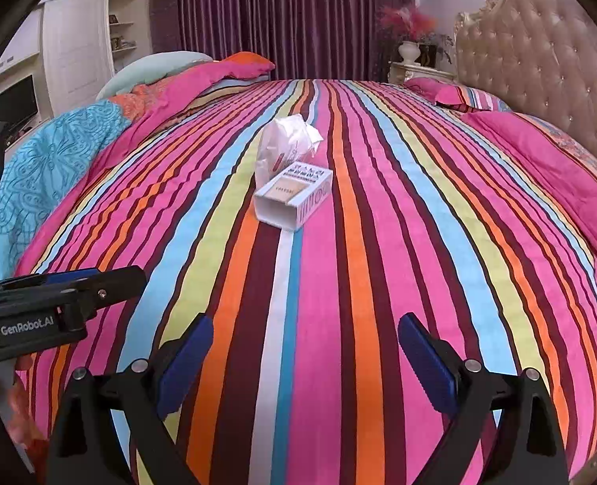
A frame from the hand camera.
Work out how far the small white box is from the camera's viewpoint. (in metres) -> 0.21 metres
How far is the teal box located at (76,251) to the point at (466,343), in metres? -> This image doesn't seem to have a teal box in it.
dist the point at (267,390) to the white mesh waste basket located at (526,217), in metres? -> I'd need a view that shows the white mesh waste basket, and this one doesn't.
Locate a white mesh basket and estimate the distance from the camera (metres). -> No white mesh basket in view, so I can't say.
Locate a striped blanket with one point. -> (382,267)
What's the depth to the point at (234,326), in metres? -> 0.16 metres
